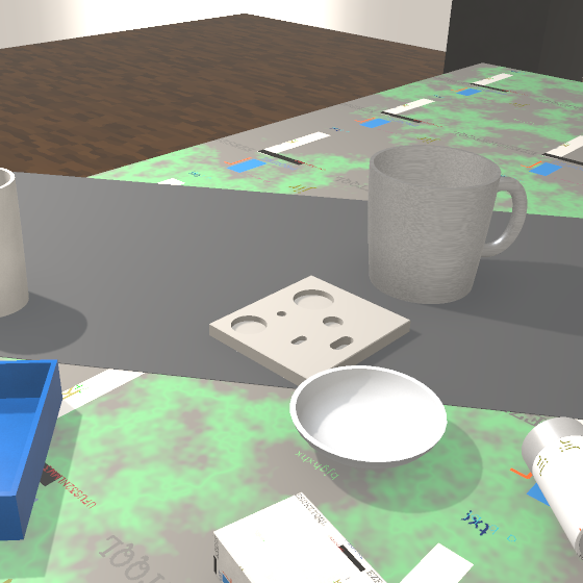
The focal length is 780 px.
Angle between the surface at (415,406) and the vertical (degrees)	44
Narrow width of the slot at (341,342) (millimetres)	8
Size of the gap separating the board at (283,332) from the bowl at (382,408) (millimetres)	11
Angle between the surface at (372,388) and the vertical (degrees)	45
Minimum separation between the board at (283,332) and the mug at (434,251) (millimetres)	28
